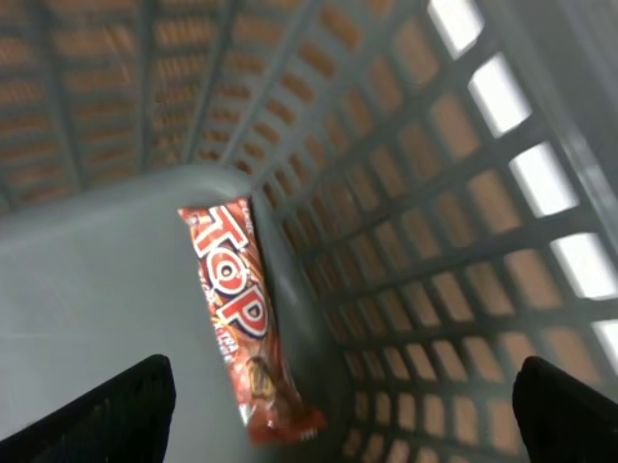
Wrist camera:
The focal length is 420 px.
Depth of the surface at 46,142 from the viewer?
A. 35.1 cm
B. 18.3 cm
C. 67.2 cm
B
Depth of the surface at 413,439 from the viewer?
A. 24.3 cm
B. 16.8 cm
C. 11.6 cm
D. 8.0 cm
A
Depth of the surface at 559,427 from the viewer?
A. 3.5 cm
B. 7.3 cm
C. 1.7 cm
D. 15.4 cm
B
